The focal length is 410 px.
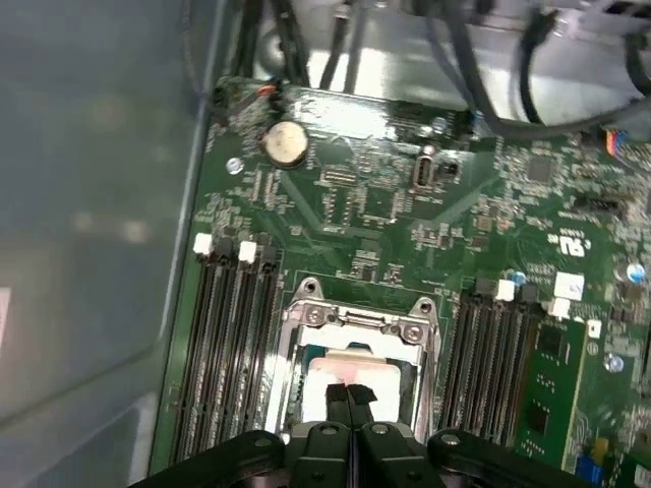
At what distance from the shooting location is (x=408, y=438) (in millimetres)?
112

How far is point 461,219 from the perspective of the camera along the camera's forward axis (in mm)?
194

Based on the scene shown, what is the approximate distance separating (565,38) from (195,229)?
0.21 m

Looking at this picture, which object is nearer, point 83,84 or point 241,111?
point 83,84

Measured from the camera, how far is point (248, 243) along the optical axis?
178 mm

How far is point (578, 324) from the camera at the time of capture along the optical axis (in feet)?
0.53

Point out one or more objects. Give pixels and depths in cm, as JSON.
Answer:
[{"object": "silver cpu cover", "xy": [357, 322], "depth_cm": 18.9}, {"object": "case wall", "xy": [93, 203], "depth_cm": 12.2}, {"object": "chip", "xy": [332, 365], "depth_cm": 18.6}]

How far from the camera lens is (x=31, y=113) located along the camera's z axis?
9.1 centimetres

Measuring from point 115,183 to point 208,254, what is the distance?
2.24 inches

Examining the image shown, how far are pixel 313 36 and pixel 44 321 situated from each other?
18.4cm

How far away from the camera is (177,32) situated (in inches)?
6.11

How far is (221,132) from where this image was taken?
19.8 centimetres

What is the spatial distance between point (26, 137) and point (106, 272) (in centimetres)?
5.6

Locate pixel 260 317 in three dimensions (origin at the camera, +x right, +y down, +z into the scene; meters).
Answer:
(-0.030, 0.033, 0.193)

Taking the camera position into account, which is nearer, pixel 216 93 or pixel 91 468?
pixel 91 468

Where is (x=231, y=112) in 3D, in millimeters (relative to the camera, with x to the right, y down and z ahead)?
(-45, -67, 197)

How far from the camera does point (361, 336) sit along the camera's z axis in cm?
18.7
